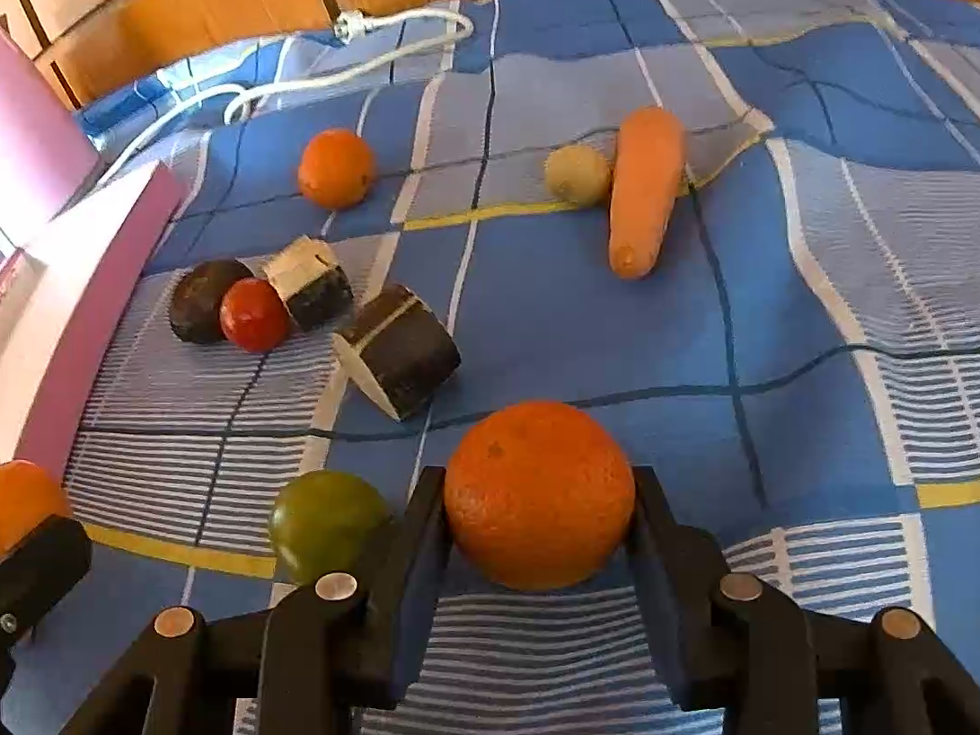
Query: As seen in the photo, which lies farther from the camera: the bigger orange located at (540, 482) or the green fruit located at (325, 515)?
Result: The green fruit.
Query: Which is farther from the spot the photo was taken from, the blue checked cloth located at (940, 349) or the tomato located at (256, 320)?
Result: The tomato.
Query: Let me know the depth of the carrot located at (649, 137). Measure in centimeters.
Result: 21 cm.
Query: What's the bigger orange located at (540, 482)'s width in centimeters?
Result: 4 cm.
